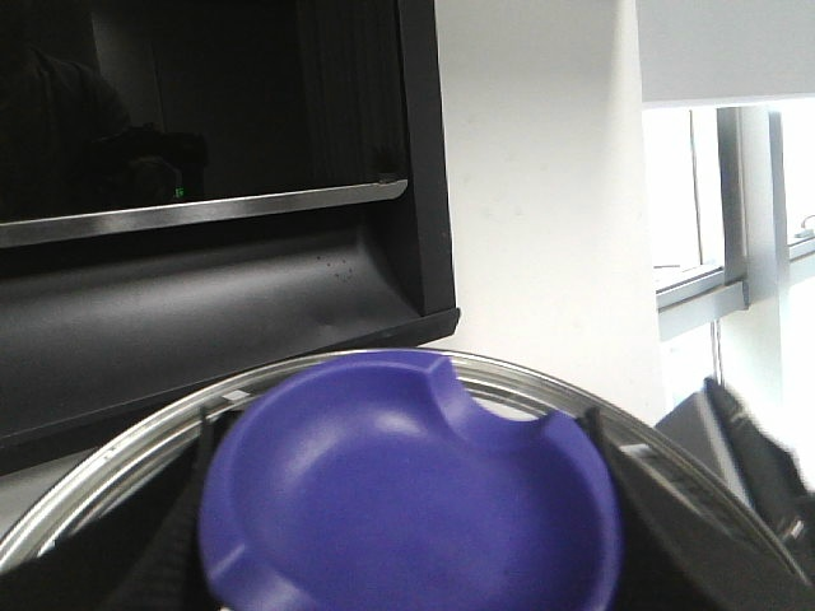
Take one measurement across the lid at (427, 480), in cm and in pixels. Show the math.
True size: about 5.2 cm
Edge pixels: (208, 480), (610, 480)
Apparent size = 610 - 208 = 402 px
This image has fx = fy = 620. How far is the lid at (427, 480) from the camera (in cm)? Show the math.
Depth = focal length * true size / apparent size = 620 * 5.2 / 402 = 8.0 cm
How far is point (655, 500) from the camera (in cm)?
8.0
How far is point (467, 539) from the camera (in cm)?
8.3
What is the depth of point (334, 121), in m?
0.47
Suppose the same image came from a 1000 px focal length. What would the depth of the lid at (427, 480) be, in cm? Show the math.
Depth = focal length * true size / apparent size = 1000 * 5.2 / 402 = 12.9 cm
